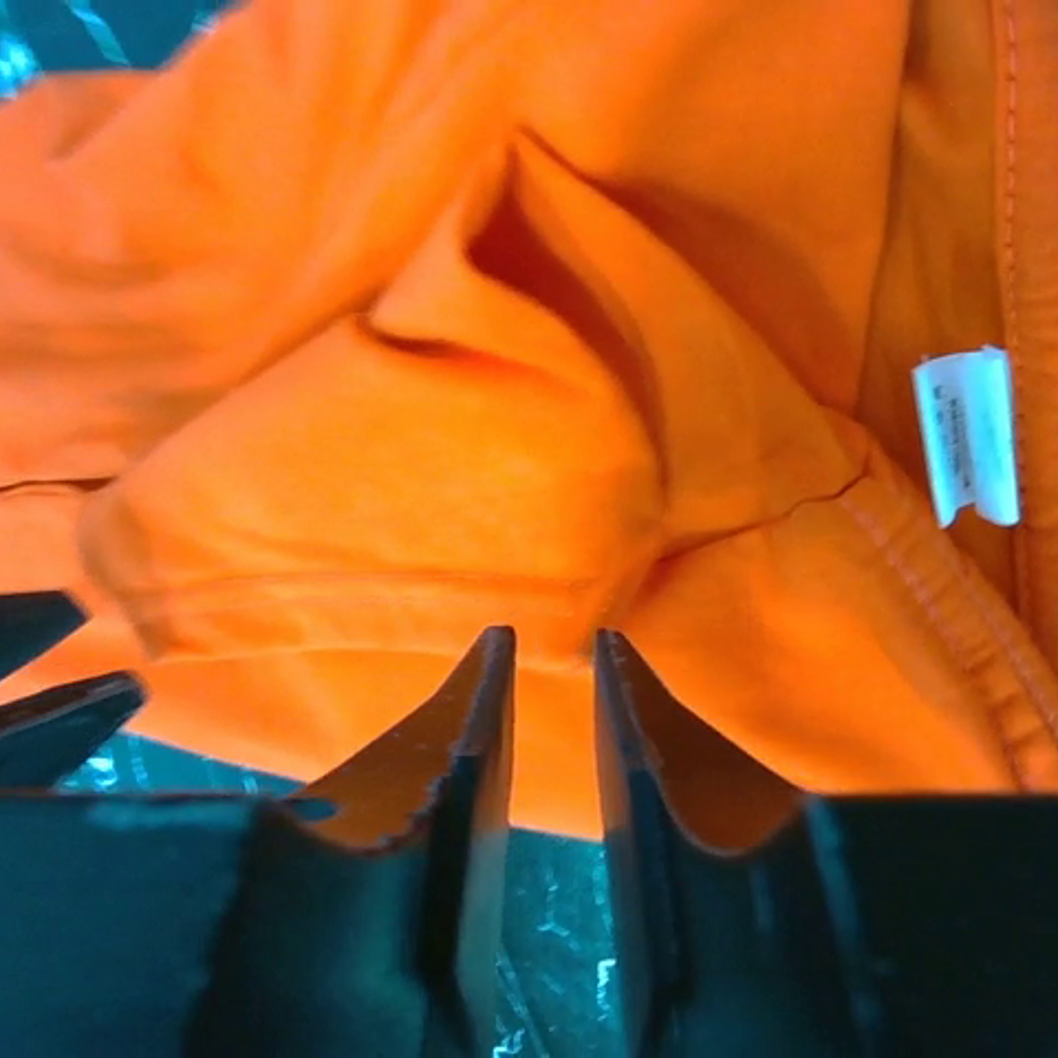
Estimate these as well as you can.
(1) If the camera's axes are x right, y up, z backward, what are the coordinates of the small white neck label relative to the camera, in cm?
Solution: (6.1, 2.3, -13.0)
